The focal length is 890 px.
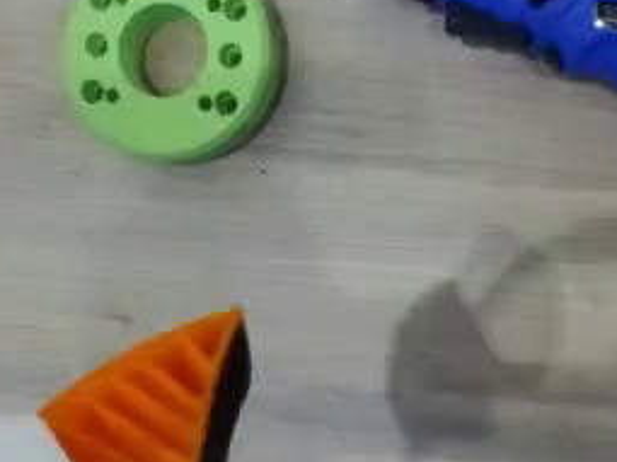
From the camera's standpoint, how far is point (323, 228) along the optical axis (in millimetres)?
380

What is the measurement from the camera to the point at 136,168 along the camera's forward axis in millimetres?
404

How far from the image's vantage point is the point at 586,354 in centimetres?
34.7

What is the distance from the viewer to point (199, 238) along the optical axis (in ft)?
1.295

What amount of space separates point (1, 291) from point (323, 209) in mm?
151

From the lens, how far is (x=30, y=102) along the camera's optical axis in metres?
0.419

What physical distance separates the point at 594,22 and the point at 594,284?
103mm

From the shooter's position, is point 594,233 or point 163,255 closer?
point 594,233

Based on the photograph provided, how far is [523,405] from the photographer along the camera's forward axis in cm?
35.3

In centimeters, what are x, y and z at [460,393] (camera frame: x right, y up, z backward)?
(6.3, -6.7, -36.0)

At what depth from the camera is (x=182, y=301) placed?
0.396 meters

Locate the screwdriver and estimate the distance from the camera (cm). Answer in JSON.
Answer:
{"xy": [601, 8], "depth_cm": 31.4}

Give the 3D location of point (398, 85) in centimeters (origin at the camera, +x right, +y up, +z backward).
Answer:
(3.8, 6.1, -37.4)

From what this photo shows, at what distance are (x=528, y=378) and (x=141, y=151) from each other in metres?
0.184

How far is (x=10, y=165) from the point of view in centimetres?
42.0

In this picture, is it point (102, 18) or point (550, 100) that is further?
point (102, 18)

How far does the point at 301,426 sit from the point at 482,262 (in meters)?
0.105
